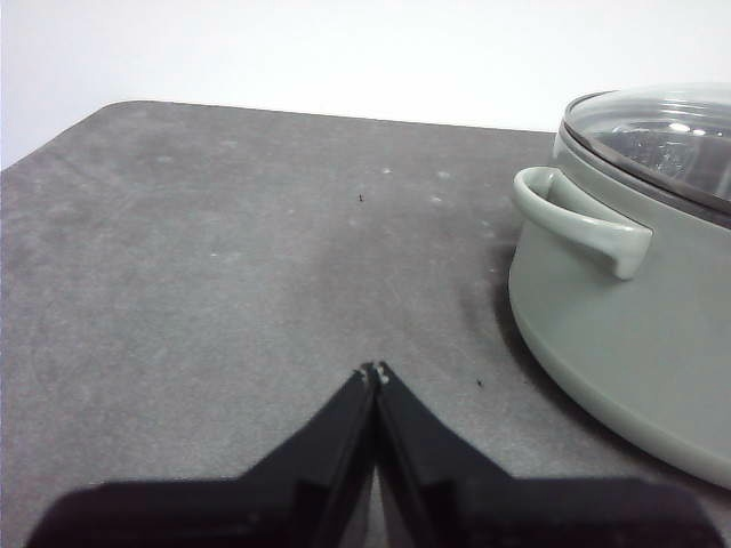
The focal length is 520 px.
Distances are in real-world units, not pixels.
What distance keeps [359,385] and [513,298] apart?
23.3 centimetres

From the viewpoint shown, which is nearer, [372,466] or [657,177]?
[372,466]

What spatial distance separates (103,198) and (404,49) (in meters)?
0.439

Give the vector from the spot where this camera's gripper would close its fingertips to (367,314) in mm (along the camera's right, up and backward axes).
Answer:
(-5, 0, -221)

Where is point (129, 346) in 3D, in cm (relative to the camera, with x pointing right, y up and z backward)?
(-14.5, -4.2, -30.8)

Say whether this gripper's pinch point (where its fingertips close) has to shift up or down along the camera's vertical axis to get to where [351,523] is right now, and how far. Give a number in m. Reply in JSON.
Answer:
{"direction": "down", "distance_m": 0.018}

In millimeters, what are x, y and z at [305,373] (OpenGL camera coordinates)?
(-40, -58, -301)

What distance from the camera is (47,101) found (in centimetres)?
72.6

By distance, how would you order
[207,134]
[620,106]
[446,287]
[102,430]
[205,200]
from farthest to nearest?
1. [207,134]
2. [205,200]
3. [446,287]
4. [620,106]
5. [102,430]

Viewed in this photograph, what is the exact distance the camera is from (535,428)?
0.281m

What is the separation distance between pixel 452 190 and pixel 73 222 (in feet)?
1.164

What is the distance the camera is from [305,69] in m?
0.717

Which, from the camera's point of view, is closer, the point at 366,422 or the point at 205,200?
the point at 366,422

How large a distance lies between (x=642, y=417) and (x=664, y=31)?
65.2 centimetres

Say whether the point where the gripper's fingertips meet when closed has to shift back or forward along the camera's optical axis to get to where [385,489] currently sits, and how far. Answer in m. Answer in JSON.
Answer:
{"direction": "back", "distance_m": 0.026}

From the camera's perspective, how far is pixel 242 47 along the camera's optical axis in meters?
0.698

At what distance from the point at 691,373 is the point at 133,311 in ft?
1.023

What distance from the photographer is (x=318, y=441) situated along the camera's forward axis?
0.089m

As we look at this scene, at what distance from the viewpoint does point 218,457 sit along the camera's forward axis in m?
0.249

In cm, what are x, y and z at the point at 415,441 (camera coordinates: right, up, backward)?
(0.7, -2.9, -8.9)

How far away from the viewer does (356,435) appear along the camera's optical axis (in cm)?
9.7

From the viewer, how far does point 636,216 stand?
0.221 meters

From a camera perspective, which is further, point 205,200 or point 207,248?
point 205,200

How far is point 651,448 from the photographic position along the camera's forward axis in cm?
24.9

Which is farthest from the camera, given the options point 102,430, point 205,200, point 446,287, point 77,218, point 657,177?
point 205,200

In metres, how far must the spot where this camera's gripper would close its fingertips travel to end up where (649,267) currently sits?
0.148

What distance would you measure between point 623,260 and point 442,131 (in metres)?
0.540
